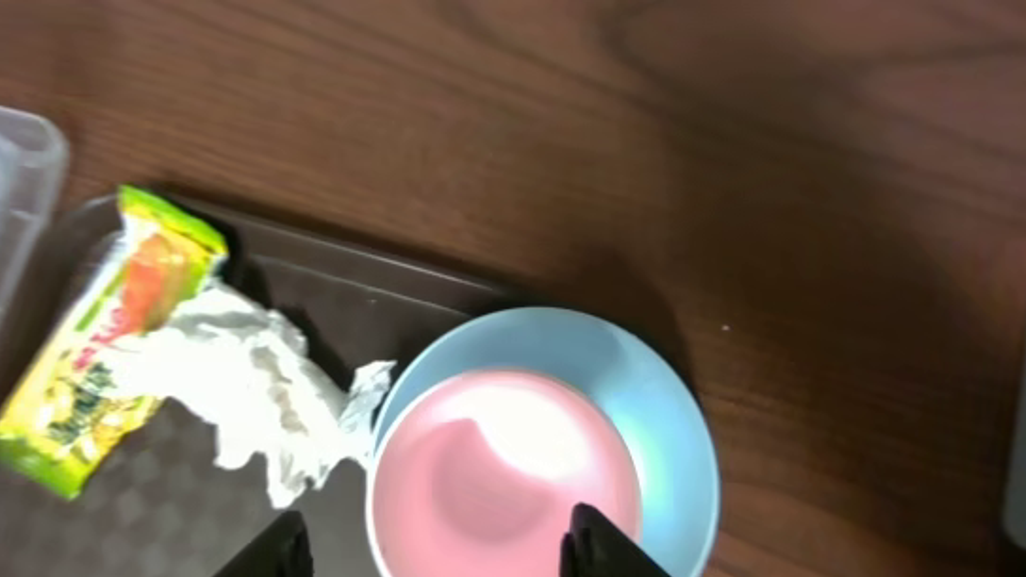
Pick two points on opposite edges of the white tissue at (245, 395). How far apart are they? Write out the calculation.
True size: about 6.5 cm
Endpoints: (215, 460), (282, 316)
Apparent size = sqrt((282 - 215)^2 + (460 - 316)^2) = 159 px
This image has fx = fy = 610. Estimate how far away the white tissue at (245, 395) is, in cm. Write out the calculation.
Distance from the camera = focal length * true size / apparent size = 610 * 6.5 / 159 = 24.9 cm
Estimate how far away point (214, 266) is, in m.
0.262
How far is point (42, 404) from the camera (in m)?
0.259
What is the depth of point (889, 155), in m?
0.277
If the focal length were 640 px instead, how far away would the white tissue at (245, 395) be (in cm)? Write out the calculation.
Distance from the camera = focal length * true size / apparent size = 640 * 6.5 / 159 = 26.2 cm
